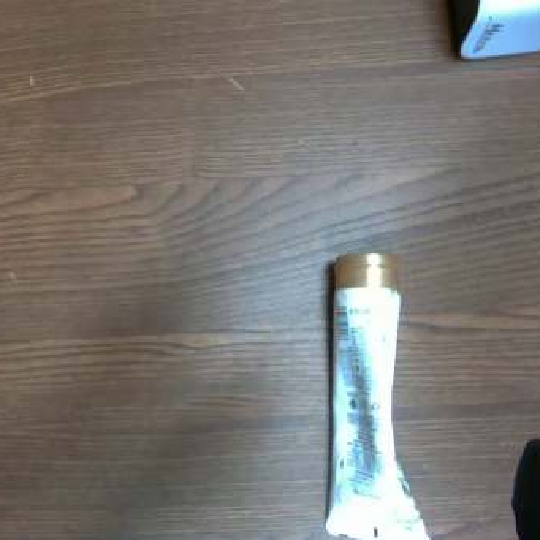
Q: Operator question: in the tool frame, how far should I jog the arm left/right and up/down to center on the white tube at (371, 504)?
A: Right: 9.6 cm, then down: 22.5 cm
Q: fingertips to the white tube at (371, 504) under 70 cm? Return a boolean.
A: True
